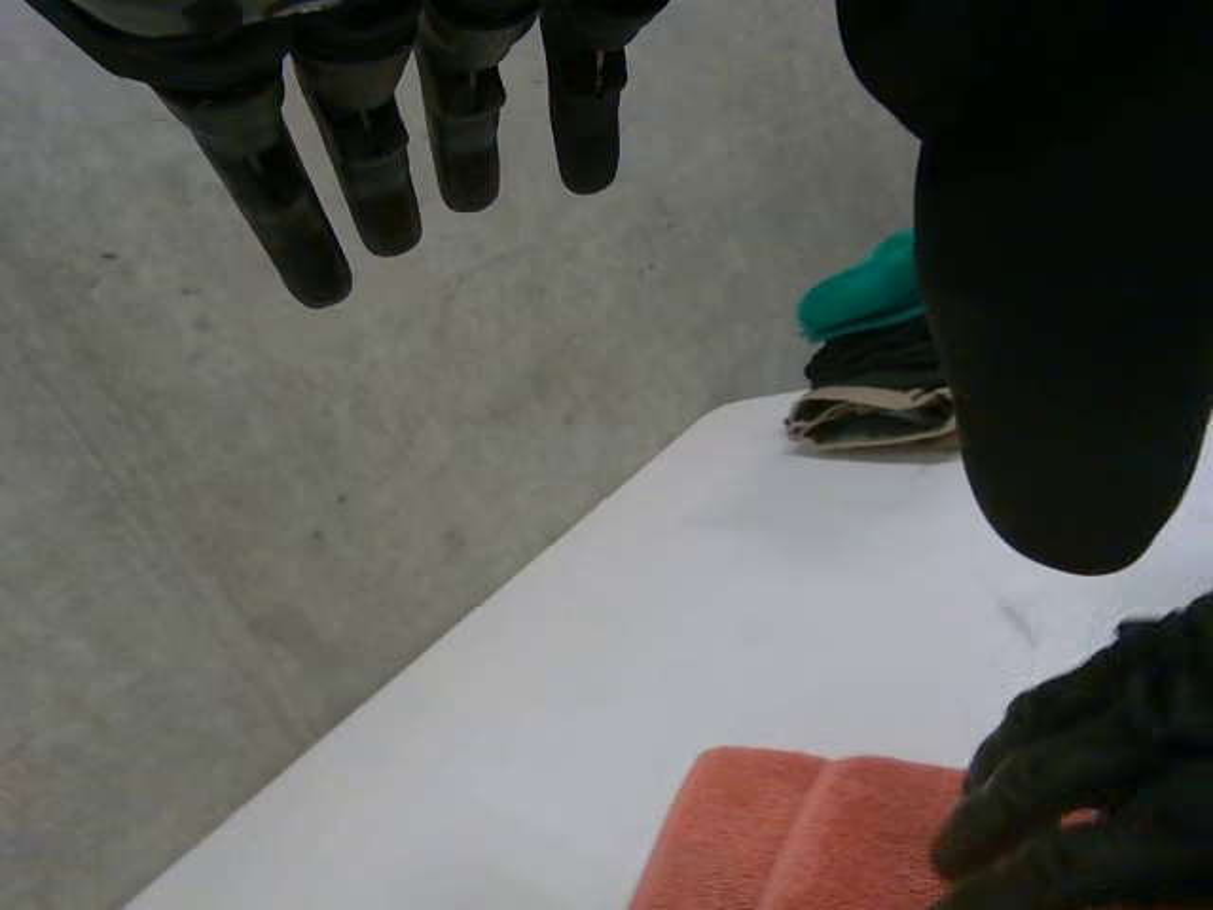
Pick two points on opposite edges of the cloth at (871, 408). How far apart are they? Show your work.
True size ≈ 5.1 cm
Opposite edges: (871, 387), (871, 446)
Size in pixels = 446 - 387 = 59 px
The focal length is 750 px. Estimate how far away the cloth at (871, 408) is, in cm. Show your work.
Depth = focal length * true size / size in pixels = 750 * 5.1 / 59 = 64.8 cm
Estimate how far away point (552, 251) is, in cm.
86.4
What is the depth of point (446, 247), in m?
0.769
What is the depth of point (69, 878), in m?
0.528
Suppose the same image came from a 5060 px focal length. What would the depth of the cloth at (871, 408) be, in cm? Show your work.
Depth = focal length * true size / size in pixels = 5060 * 5.1 / 59 = 437.4 cm
